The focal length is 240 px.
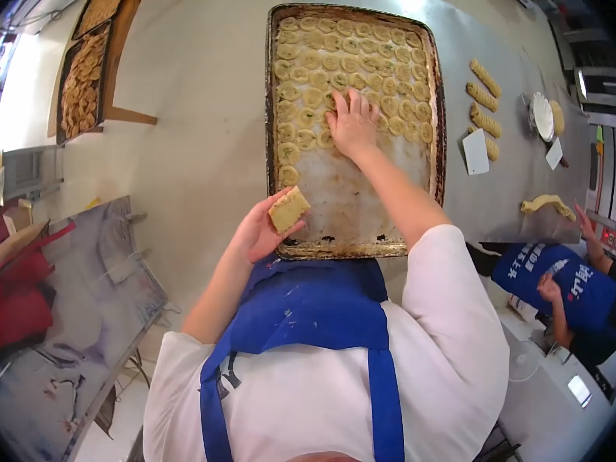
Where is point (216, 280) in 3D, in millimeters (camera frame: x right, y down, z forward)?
(-155, 84, 375)

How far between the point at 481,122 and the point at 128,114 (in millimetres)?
1415

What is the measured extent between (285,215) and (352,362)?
0.966 feet

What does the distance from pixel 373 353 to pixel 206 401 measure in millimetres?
178

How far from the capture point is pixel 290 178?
500mm

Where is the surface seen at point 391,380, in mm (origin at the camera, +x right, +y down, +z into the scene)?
(75, 133, 169)

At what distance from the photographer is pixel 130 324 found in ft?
3.142

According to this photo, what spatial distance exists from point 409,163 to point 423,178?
0.052 metres

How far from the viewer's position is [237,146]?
1.201m

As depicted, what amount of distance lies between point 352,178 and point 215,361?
443mm

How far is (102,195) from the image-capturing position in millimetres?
1169

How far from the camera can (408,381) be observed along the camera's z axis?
0.162m

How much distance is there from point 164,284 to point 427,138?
5.375ft

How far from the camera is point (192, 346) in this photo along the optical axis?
0.312 metres

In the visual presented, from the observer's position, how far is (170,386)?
0.230m

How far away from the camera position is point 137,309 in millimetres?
1078

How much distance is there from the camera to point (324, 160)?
497mm

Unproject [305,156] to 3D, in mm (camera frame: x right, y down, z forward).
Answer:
(-5, -160, 492)
